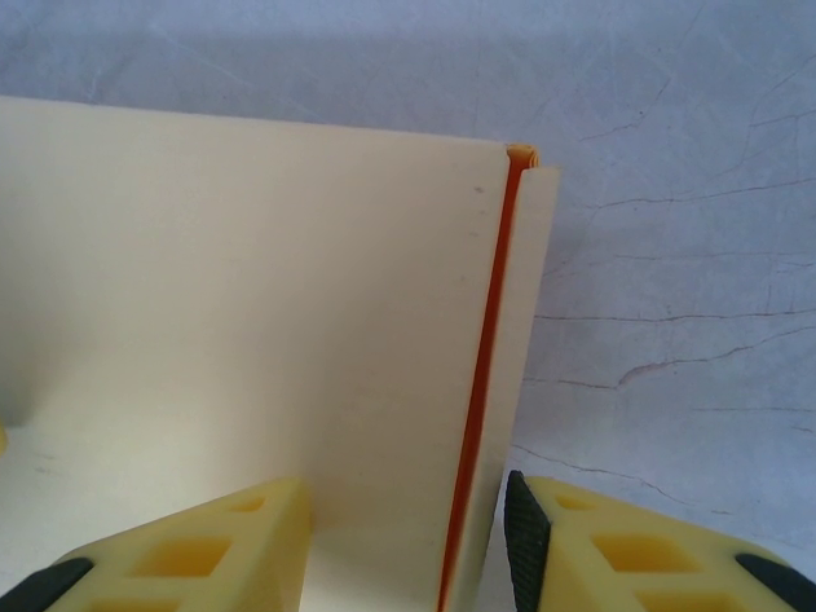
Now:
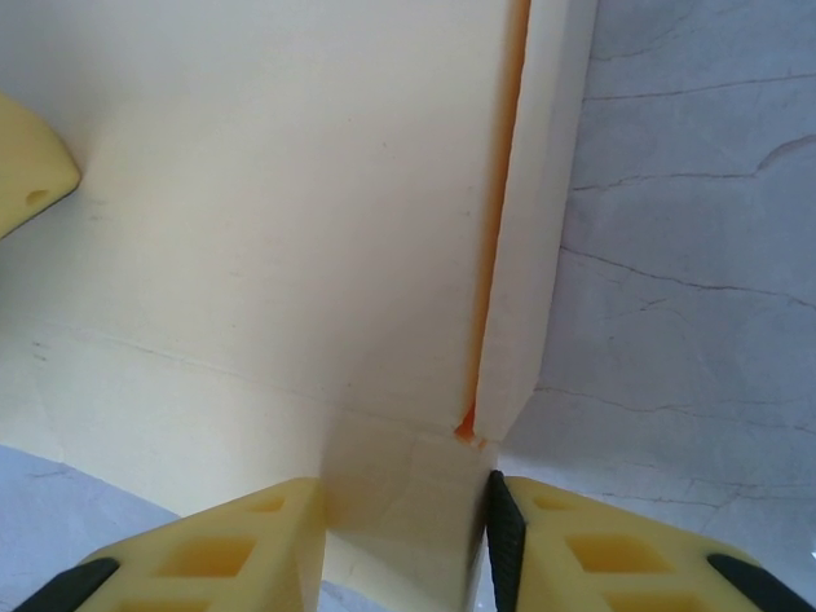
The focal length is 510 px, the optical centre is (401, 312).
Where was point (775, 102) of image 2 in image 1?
[629, 336]
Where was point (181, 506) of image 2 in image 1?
out of view
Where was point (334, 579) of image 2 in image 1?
out of view
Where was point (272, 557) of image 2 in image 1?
on the gripper
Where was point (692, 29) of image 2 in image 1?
[572, 272]
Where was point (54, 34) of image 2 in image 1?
out of view
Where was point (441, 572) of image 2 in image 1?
out of view
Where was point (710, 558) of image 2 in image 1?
on the gripper
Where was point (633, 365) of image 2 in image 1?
hidden
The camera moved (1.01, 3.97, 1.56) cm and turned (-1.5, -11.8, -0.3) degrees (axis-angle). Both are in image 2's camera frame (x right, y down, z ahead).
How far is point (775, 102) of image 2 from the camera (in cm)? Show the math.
Same point in image 1: (629, 336)
Lens distortion: small
With the camera's turn undone = (629, 336) rotated by (1.5, 11.8, 0.3) degrees = (770, 326)
Shift in y = 326 - 102 = 224 px
Pixels from centre = 326 - 312 = 14 px
Depth = (focal length * move down - pixels from centre * move ahead) / shift = (510 * 3.97 - 14 * 1.56) / 224 = (2024.7 - 21.84) / 224 = 2002.86 / 224 = 8.9 cm
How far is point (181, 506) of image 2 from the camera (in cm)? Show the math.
Same point in image 1: out of view, so can't triangulate
Depth by eye ≈ 11.9 cm
